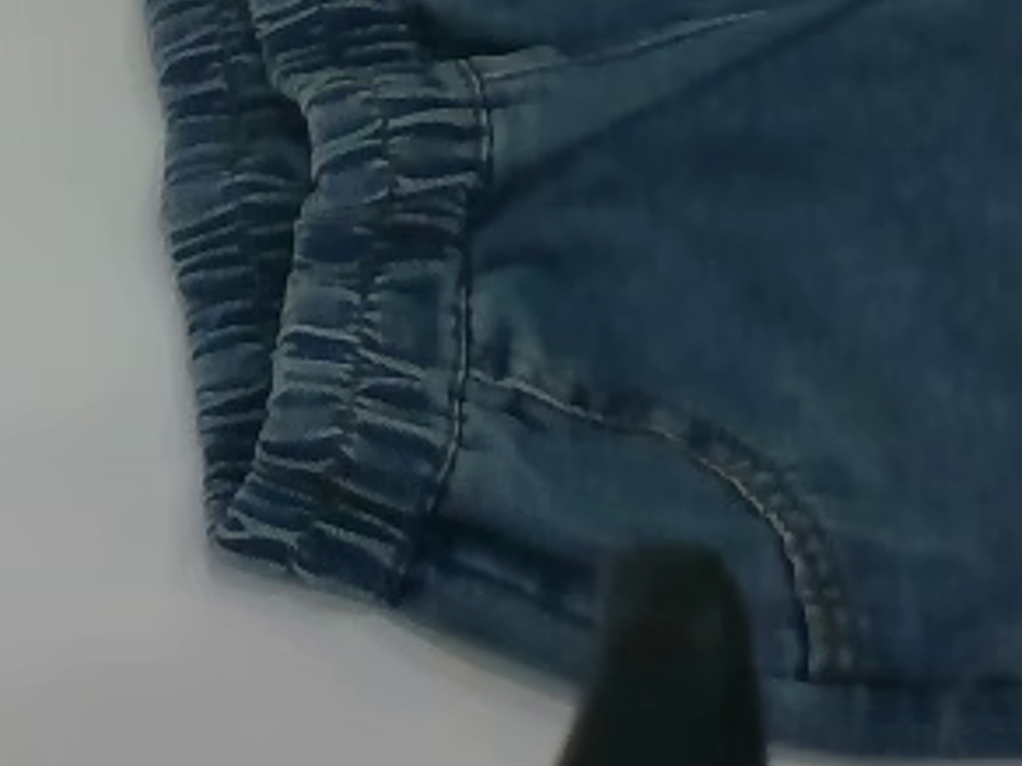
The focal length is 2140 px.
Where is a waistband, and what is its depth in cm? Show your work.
Pixel: (316, 243)
Edge pixels: (164, 222), (477, 181)
Apparent size = sqrt((477 - 164)^2 + (222 - 181)^2) = 316 px
Physical size: about 7.6 cm
Depth = focal length * physical size / apparent size = 2140 * 7.6 / 316 = 51.5 cm
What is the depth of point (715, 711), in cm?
10.5
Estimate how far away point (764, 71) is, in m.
0.536
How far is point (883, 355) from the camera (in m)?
0.494
